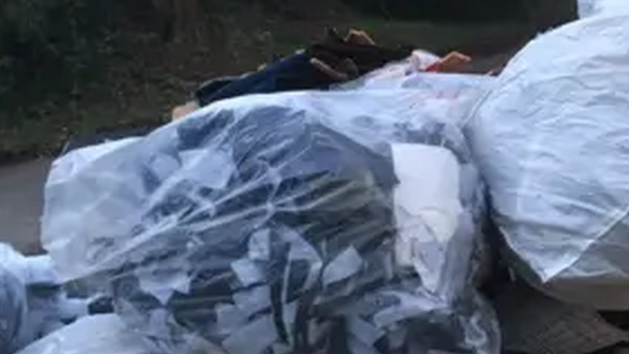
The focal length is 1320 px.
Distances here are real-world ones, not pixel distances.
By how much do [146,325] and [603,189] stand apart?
1.23 metres

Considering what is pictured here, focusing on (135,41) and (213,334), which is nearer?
(213,334)

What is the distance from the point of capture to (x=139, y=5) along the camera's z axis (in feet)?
43.1

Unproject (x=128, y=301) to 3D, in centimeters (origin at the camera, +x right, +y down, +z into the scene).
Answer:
(-48, 32, 347)

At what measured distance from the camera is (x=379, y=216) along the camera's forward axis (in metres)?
3.34

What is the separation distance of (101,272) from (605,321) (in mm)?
1399

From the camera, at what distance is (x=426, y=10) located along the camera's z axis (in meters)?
18.1

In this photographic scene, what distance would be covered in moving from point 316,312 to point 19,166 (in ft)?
22.5

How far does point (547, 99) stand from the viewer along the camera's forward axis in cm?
358

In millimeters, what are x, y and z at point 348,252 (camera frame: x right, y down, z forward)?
(84, 187, 3291)

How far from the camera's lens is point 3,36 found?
11052 millimetres

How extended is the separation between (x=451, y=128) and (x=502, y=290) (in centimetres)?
51

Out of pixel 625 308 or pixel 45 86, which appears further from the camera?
pixel 45 86

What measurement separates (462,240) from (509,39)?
13187 millimetres

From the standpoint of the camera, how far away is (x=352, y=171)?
336 centimetres

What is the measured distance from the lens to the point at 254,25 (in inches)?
588

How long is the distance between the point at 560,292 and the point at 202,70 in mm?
10158

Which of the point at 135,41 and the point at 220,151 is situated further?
the point at 135,41

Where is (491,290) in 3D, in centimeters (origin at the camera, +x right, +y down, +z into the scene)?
(52, 33, 385)

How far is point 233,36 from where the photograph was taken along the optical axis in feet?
46.9

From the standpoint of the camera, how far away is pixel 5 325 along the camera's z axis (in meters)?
3.80
